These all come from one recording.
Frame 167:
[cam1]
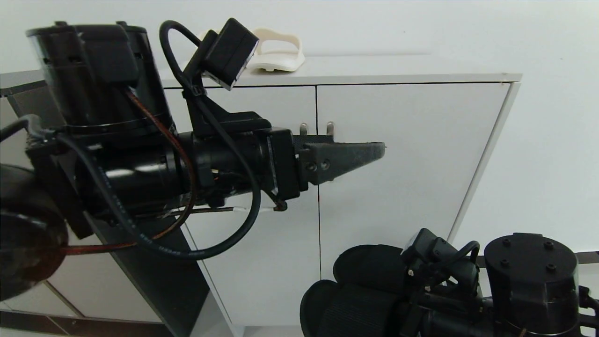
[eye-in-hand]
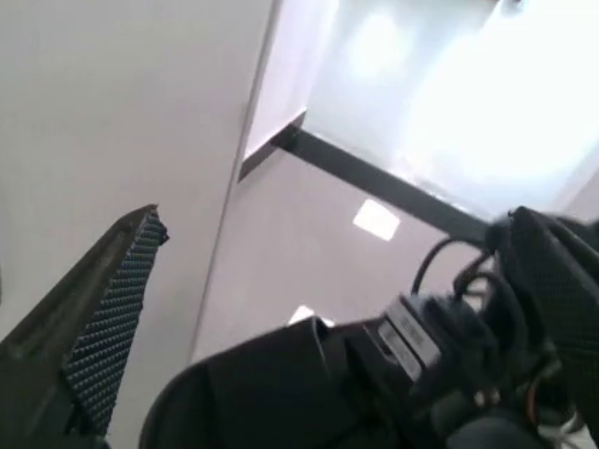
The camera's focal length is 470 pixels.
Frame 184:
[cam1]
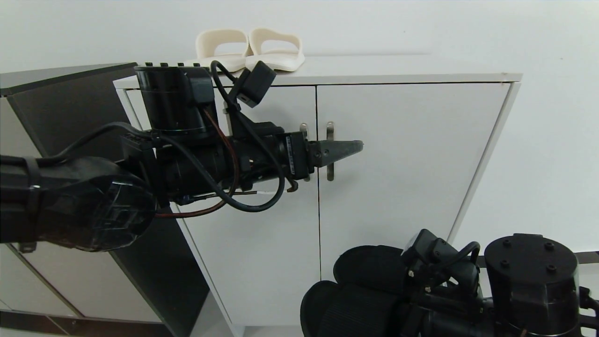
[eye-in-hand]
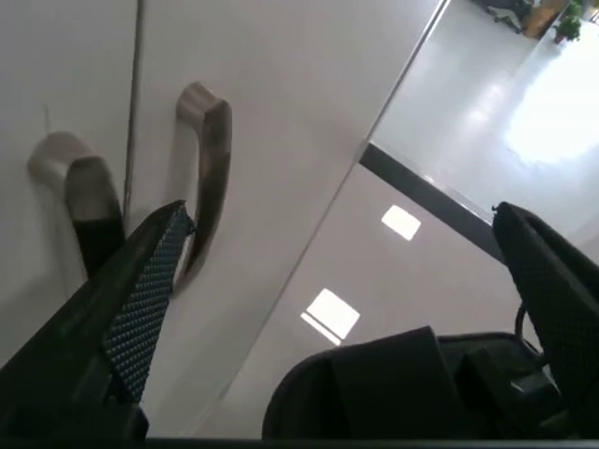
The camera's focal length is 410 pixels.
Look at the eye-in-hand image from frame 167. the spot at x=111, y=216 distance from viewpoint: 0.263 m
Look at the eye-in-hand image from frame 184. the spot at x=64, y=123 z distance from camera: 0.074 m
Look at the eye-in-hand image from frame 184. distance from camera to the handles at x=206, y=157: 0.103 m
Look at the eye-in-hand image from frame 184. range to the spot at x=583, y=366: 0.082 m
